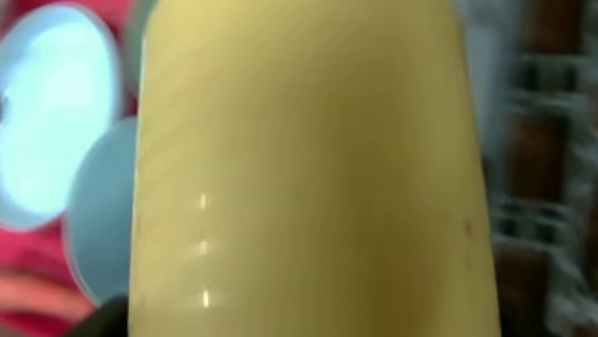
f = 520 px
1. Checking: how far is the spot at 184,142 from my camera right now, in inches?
Around 3.1 inches.
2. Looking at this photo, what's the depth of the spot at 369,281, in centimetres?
Looks like 6.9 centimetres.
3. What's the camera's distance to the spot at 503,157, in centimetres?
26.2 centimetres.
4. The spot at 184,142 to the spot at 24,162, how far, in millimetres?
About 428 millimetres.
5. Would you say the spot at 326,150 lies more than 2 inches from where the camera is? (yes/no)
Yes.
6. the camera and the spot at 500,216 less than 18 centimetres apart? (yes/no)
No.
